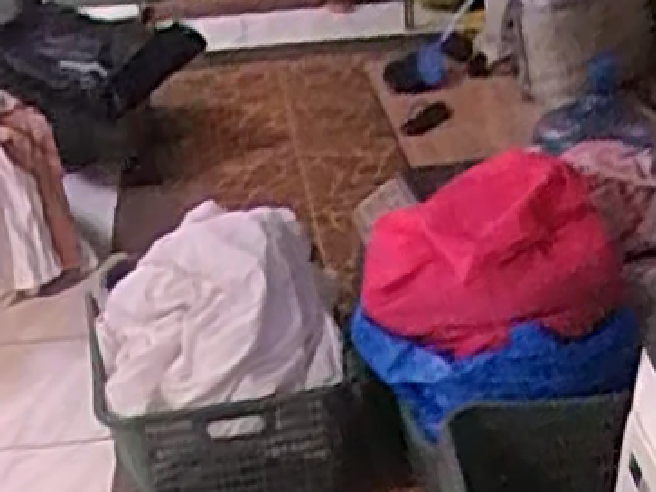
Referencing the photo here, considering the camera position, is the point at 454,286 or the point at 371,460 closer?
the point at 454,286

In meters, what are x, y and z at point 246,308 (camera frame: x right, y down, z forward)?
(-0.128, 0.098, 1.804)

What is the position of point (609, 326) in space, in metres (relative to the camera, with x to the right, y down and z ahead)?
(0.380, 0.109, 1.553)

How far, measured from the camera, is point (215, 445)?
1.80m

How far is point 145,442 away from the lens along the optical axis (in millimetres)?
1785

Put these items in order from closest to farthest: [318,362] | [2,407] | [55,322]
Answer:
[318,362], [2,407], [55,322]

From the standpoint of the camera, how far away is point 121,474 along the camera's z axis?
6.114 feet

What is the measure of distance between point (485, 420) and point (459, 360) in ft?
0.29

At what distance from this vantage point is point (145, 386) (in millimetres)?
1813

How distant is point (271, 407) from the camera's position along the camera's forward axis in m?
1.72

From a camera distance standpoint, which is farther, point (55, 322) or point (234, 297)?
point (55, 322)

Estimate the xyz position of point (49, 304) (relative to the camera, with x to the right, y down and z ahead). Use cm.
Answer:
(-63.9, 13.5, 262.5)

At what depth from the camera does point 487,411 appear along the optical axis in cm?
160.1

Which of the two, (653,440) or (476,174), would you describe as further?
(476,174)

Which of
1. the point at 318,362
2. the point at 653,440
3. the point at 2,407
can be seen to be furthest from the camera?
the point at 2,407

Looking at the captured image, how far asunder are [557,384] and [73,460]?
3.384ft

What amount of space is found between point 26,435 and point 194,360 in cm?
62.8

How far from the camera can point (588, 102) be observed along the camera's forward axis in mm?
2465

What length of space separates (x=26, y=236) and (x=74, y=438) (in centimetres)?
77.7

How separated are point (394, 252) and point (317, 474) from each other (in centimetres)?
48.7

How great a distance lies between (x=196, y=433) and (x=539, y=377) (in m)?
0.55

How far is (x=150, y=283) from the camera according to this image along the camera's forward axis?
6.240 feet

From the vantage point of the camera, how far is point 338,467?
187.7 cm
